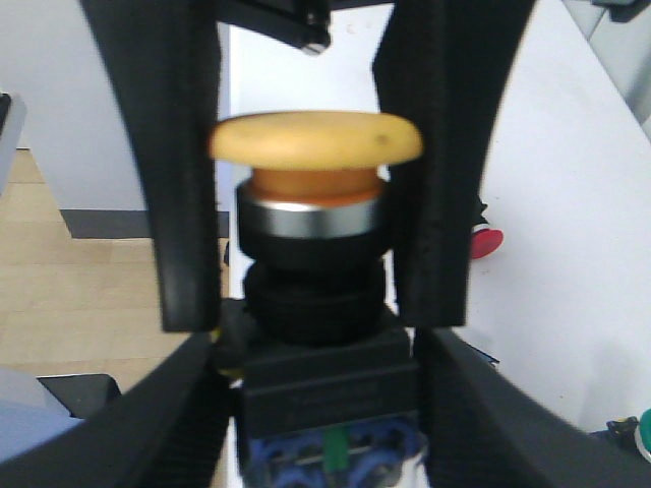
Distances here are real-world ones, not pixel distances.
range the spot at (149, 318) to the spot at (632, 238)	100.2cm
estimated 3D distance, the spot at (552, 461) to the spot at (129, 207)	124.3cm
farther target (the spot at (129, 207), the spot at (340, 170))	the spot at (129, 207)
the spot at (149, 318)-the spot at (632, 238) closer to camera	the spot at (632, 238)
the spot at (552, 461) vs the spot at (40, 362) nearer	the spot at (552, 461)
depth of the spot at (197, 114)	8.1cm
